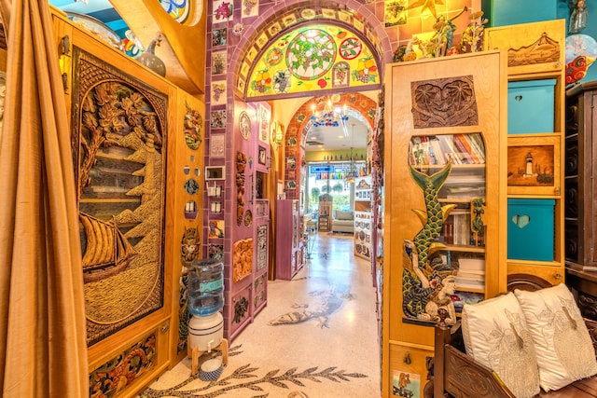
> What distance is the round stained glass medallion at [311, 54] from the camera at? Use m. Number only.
2.43
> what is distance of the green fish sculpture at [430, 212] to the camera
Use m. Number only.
1.63
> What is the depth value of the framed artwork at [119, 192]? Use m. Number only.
1.70
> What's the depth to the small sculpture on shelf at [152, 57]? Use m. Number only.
1.96
